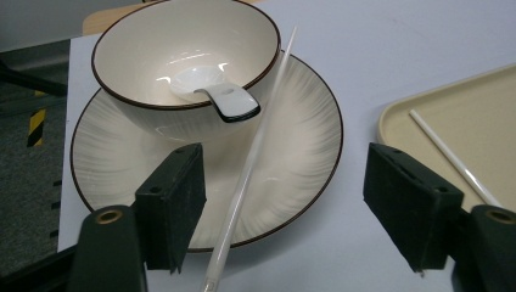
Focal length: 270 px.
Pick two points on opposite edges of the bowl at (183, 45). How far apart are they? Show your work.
Actual size ~ 10.4 cm
Edges: (93, 71), (270, 71)
Size in the image = 270 - 93 = 177 px
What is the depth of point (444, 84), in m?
0.244
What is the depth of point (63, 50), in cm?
111.8
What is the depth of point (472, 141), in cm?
20.5
